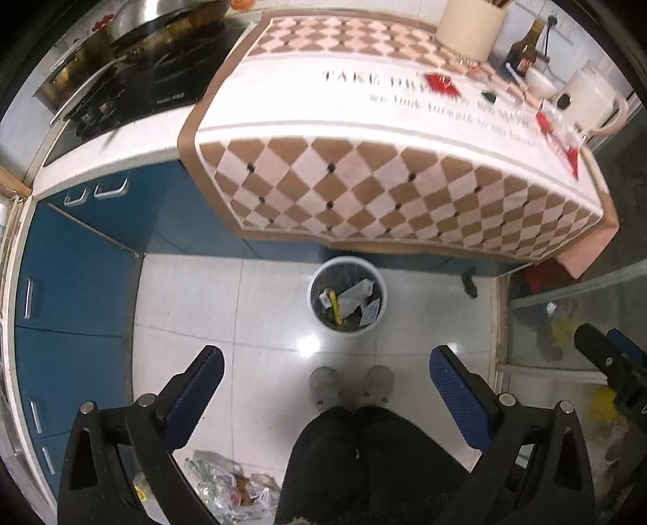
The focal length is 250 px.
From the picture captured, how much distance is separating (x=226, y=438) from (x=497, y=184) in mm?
1236

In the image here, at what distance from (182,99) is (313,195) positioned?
31.6 cm

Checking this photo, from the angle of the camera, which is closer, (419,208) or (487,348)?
(419,208)

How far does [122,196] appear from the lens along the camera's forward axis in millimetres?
432

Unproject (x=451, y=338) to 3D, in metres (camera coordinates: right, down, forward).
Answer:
(0.553, 0.288, 0.958)

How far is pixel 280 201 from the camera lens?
42.0 cm

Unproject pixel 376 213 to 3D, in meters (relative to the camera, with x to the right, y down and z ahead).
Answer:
(0.094, -0.106, 0.437)

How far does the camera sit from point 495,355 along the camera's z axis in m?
0.933

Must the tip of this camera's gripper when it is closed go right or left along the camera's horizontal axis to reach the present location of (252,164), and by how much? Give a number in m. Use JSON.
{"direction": "left", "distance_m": 0.105}

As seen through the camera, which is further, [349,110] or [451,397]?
[349,110]

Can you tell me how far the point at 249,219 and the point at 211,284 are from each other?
2.140 feet

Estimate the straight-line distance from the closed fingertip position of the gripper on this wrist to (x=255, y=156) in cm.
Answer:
28.6

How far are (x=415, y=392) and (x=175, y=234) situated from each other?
109.4cm

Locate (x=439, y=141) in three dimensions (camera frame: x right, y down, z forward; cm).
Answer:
(16.1, -18.2, 28.8)

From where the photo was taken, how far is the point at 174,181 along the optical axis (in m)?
0.395

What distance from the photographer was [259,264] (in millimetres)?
1043

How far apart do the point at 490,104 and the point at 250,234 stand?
60.7 centimetres

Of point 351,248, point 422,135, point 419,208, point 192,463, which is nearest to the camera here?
point 422,135

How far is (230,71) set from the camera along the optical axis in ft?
1.115

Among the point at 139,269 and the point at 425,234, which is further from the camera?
the point at 139,269

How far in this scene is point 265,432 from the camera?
0.865 meters

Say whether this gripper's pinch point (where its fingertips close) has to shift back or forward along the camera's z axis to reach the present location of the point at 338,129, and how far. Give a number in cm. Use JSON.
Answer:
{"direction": "forward", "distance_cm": 15.7}

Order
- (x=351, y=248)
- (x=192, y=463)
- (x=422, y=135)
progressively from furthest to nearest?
(x=192, y=463)
(x=351, y=248)
(x=422, y=135)

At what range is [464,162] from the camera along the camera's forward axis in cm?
29.0

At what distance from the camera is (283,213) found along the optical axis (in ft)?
1.514

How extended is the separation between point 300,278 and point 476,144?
2.734 feet

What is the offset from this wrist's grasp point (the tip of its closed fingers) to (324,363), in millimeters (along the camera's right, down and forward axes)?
(-1, 326, 813)
